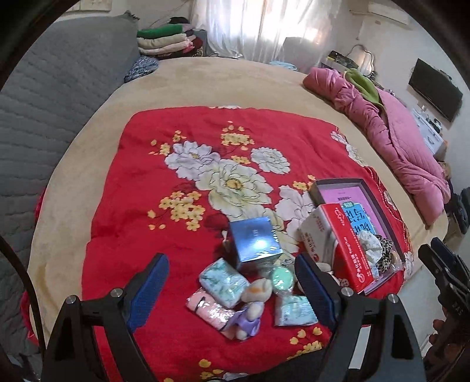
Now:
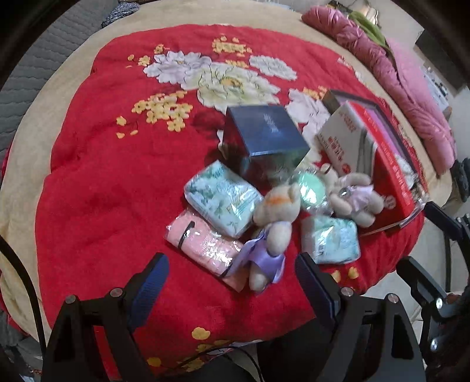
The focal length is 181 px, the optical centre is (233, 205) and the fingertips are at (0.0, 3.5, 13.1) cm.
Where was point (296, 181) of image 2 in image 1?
[271, 275]
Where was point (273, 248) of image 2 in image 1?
[250, 317]
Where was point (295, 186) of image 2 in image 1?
[267, 282]
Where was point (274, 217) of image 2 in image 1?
[253, 298]
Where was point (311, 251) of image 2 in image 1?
[279, 318]
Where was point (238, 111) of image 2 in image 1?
[236, 226]
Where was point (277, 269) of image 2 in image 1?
[253, 328]
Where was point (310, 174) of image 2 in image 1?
[283, 268]
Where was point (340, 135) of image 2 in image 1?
[313, 233]
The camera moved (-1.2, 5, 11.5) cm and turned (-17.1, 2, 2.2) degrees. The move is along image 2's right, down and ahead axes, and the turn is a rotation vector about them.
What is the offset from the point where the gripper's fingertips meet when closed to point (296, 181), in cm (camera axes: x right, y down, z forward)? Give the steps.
Same point in image 1: (271, 275)
Lens distortion: too large to triangulate
Depth ≈ 18.4 cm
Right of the camera ≈ 6.8 cm
Down from the camera ≈ -2.5 cm
From the fingertips = (right, down, depth) − fingertips = (6.8, -2.5, 18.4) − (0.0, 3.5, 13.1) = (6.8, -6.0, 5.3) cm
Between the fingers? no
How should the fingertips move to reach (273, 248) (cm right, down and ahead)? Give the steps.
Same point in image 1: (250, 317)
Lens distortion: too large to triangulate
Depth ≈ 13.8 cm
Right of the camera ≈ 3.2 cm
Down from the camera ≈ 3.4 cm
From the fingertips = (right, down, depth) − fingertips = (3.2, 3.4, 13.8) − (0.0, 3.5, 13.1) = (3.2, -0.1, 0.7) cm
Between the fingers? maybe
